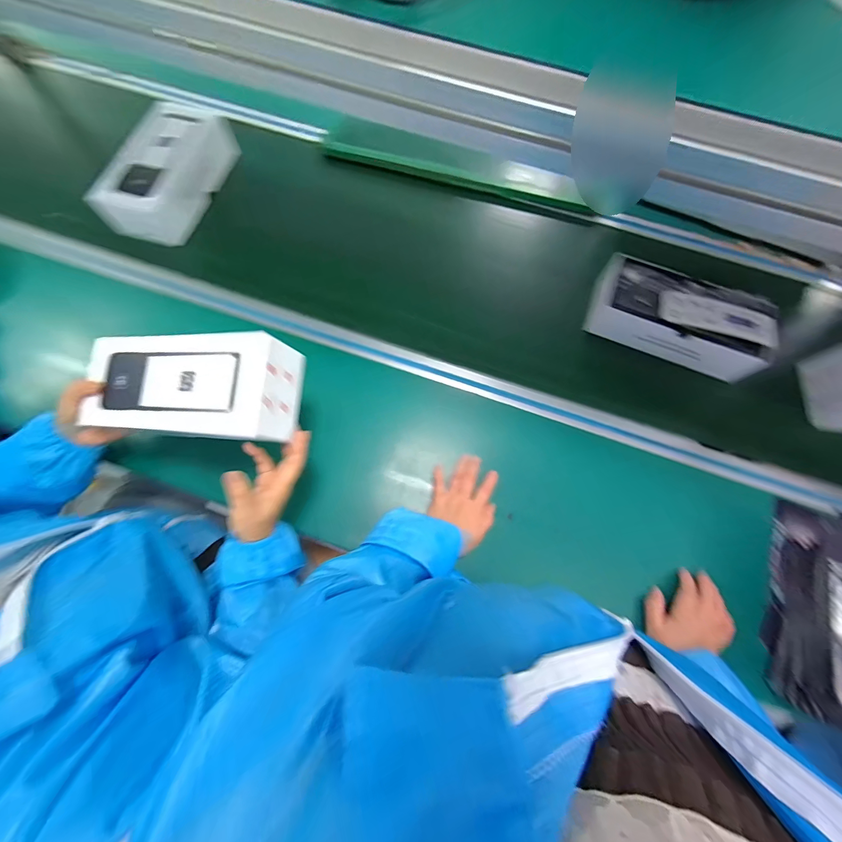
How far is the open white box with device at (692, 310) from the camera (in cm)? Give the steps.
Endpoints: (592, 293), (774, 349)
Physical size ≈ 33.2 cm
Size in pixels = √((774 - 592)² + (349 - 293)²) = 190 px
Focal length ≈ 360 px
Distance = focal length × physical size / size in pixels = 360 × 33.2 / 190 = 62.9 cm
